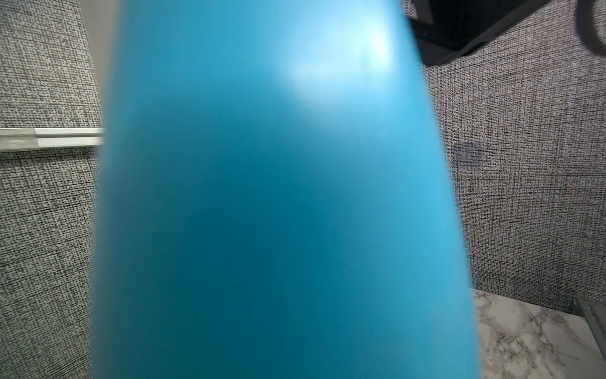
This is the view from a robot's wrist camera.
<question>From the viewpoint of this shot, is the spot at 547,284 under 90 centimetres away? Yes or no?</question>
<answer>yes</answer>
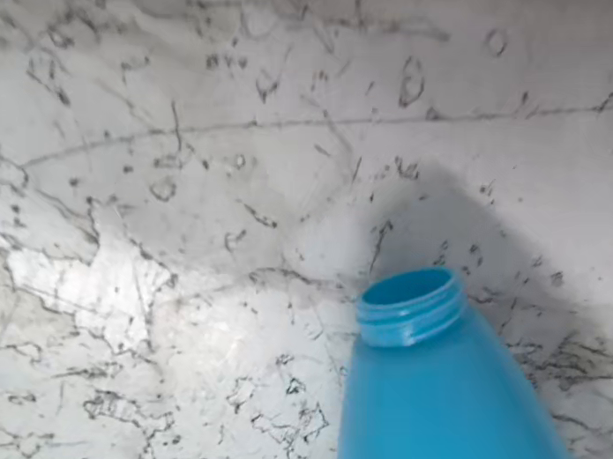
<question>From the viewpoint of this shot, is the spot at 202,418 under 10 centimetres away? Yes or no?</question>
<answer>no</answer>
